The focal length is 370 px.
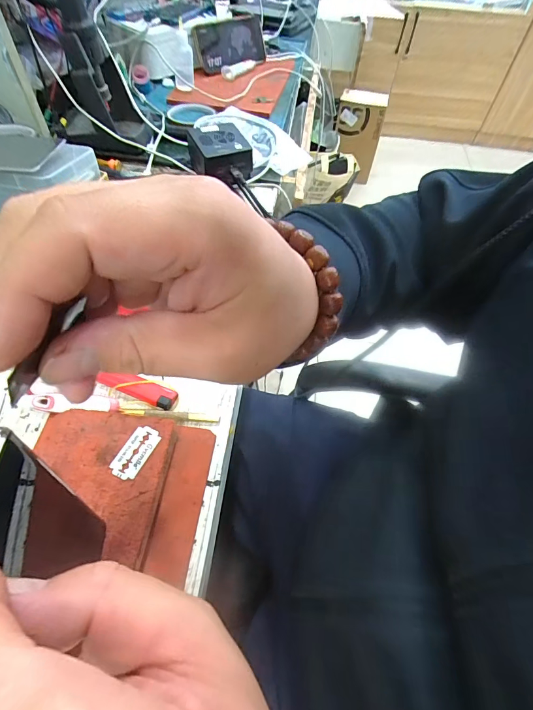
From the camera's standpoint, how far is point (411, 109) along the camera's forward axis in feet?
7.514

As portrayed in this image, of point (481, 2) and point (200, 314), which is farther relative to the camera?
point (481, 2)

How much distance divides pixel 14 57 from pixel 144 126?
7.37 inches

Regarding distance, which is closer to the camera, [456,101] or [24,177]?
[24,177]

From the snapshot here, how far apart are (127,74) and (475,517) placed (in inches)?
35.33

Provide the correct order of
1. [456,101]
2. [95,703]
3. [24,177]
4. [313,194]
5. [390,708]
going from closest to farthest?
[95,703]
[390,708]
[24,177]
[313,194]
[456,101]

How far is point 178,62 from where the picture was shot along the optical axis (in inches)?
27.57

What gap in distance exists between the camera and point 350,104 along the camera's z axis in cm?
183.5

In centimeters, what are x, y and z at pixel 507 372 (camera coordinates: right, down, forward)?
(13.0, 1.0, 20.0)

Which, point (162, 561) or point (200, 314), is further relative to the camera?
point (162, 561)

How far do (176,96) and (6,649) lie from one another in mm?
846

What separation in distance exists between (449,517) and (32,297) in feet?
0.709

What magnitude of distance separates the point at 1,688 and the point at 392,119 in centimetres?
278.1

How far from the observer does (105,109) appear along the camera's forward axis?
0.564 metres

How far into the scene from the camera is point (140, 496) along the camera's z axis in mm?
271

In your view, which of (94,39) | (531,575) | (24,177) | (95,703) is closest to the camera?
(95,703)

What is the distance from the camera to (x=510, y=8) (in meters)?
1.857

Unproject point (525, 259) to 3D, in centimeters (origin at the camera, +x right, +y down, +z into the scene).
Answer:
(15.0, -5.6, 21.6)

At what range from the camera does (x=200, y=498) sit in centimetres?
30.2

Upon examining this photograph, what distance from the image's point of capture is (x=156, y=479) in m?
0.280

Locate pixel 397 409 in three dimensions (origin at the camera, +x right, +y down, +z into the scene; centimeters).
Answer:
(13.4, 5.6, 38.0)

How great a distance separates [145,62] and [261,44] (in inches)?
12.10

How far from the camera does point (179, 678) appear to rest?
0.320ft
